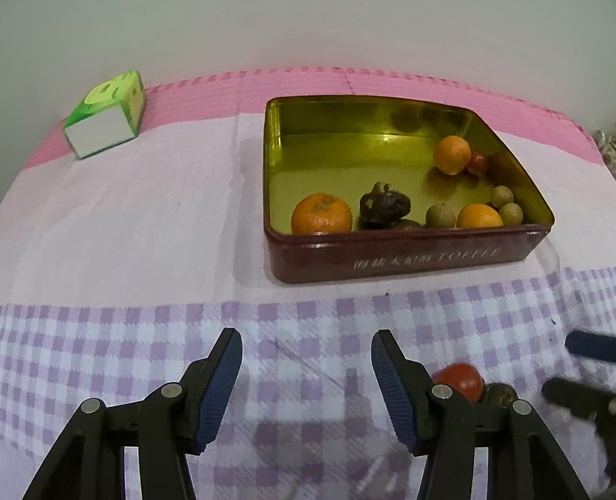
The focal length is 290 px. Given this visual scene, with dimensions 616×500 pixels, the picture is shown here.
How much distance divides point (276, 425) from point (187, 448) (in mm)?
95

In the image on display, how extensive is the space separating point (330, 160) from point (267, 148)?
0.08 meters

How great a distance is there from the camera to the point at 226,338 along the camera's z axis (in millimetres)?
108

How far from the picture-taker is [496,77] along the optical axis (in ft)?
1.31

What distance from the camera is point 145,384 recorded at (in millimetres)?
150

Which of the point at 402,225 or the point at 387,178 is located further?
the point at 387,178

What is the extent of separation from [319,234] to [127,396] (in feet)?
0.53

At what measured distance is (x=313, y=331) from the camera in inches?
6.92

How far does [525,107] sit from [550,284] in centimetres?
44.6

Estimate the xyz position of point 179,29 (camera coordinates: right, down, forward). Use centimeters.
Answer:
(-20.2, -35.3, 32.2)

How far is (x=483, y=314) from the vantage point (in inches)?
7.15

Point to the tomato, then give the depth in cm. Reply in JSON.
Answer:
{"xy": [461, 378], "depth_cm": 13.5}

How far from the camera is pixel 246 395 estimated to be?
0.493ft

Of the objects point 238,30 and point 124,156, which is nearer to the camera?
point 124,156

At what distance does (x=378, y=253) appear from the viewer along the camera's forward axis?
0.566 feet

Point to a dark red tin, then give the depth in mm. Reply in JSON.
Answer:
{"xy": [398, 257], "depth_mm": 178}

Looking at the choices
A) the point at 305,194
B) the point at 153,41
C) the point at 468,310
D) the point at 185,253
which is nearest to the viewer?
the point at 468,310

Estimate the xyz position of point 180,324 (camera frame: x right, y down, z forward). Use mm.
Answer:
(-85, 49, 174)

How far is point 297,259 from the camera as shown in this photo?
0.17 meters
